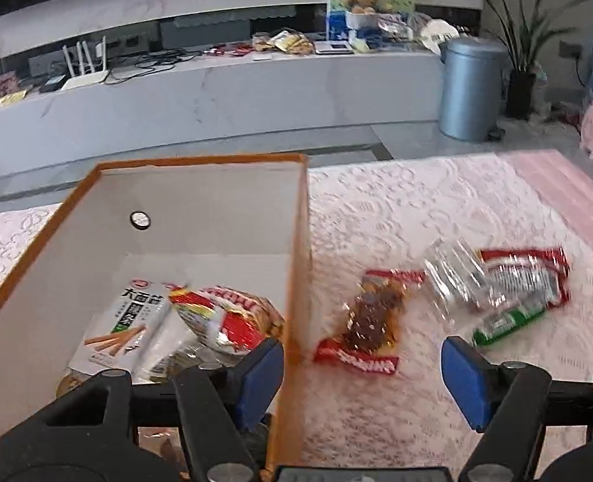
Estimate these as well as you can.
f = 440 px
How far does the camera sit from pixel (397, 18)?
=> around 1726 mm
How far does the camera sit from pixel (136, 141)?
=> around 1703 mm
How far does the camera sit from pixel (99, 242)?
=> around 411 mm
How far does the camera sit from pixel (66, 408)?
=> around 79 mm
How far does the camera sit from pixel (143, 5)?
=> around 1603 mm
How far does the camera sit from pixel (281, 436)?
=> around 188 mm
